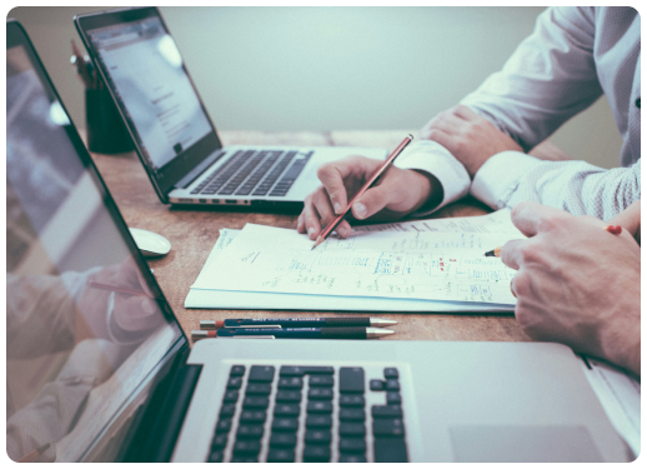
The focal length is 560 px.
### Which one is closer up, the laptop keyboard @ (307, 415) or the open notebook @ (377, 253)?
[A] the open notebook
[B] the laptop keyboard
[B]

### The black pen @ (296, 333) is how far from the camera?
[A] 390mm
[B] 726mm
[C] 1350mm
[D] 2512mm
[A]

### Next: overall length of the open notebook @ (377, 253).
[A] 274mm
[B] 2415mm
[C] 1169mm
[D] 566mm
[A]

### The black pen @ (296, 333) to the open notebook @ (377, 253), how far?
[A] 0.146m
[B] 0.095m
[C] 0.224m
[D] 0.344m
[A]

